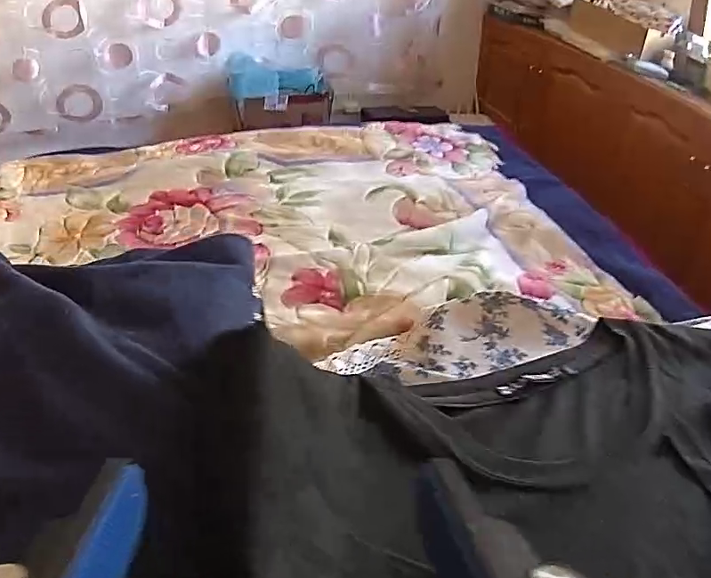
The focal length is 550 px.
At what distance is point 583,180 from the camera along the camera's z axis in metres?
1.65

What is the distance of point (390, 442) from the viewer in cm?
25.9

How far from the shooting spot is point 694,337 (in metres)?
0.35

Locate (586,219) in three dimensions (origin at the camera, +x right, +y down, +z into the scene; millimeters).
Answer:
(477, -147, 1061)

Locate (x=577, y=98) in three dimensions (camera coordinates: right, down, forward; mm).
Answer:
(719, -611, 1596)

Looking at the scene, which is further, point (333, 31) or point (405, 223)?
point (333, 31)

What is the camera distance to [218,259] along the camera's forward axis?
0.727ft

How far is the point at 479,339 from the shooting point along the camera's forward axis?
0.64m

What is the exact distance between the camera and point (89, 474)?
0.13 metres

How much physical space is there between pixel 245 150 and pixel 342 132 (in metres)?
0.24

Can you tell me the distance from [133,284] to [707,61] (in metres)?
1.81

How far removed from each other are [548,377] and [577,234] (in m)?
0.77

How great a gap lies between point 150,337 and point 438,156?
1.12 m

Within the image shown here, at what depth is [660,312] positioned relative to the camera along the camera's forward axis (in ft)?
2.71

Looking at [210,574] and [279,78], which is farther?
[279,78]

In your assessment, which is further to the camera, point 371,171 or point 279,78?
point 279,78

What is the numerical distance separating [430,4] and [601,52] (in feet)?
2.08

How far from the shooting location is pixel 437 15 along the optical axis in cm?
180.8

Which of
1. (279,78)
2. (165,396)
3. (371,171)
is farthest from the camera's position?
(279,78)

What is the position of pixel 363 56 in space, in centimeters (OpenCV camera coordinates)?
(4.7, -80.9, 181.2)

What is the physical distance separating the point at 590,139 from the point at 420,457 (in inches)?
63.49

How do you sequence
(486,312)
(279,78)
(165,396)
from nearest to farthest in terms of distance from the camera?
(165,396) → (486,312) → (279,78)

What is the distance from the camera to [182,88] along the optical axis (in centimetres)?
166.3
